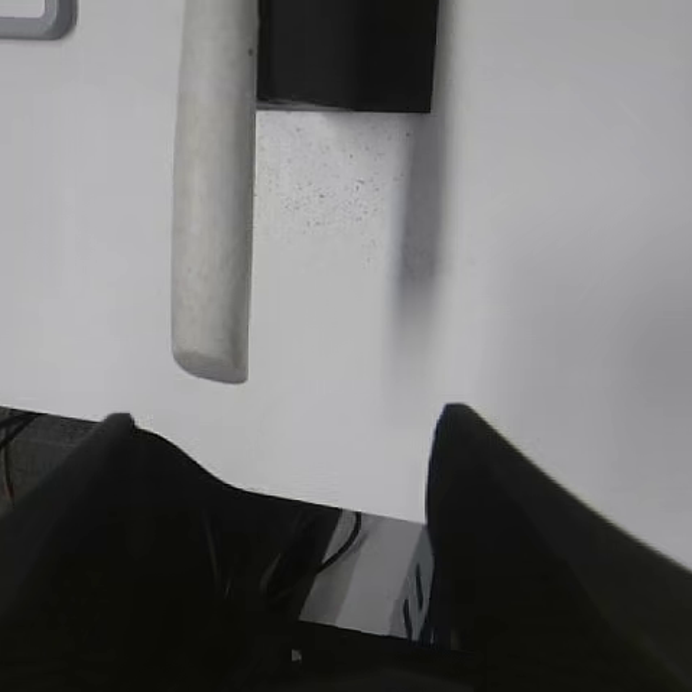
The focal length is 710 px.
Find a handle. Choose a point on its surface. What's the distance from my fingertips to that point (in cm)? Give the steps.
Where the fingertips would meet: pixel (287, 467), depth ≈ 12.1 cm
Handle: pixel (215, 117), depth ≈ 16.8 cm
Ahead = object depth - fingertip depth = 16.8 - 12.1 = 4.7 cm
Right of the fingertips ≈ -1.7 cm
Down from the fingertips ≈ -7.3 cm
Distance = sqrt(ahead^2 + right^2 + down^2) = sqrt(4.7^2 + (-1.7)^2 + (-7.3)^2) = 8.8 cm
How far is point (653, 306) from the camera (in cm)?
28.9
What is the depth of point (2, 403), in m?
0.393
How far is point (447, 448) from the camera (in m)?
0.104
